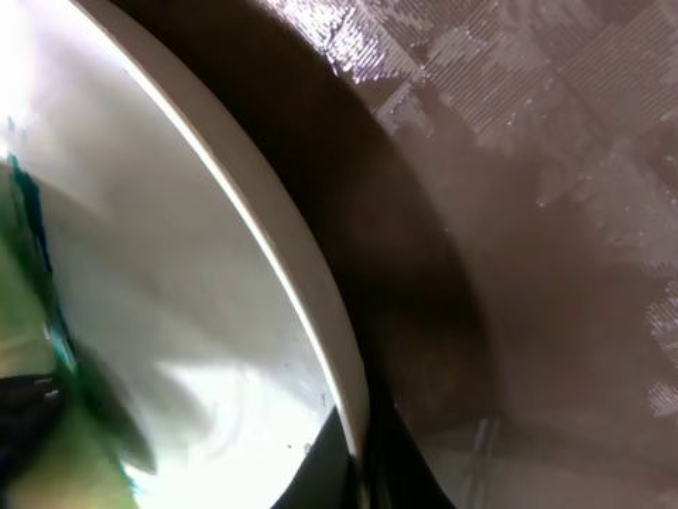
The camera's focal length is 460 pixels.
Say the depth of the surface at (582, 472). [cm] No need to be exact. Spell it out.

Eight centimetres.

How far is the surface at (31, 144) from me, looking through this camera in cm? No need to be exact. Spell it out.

Eleven centimetres.

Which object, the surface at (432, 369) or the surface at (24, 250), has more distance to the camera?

The surface at (24, 250).

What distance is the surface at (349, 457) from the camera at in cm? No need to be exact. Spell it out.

Seven centimetres.

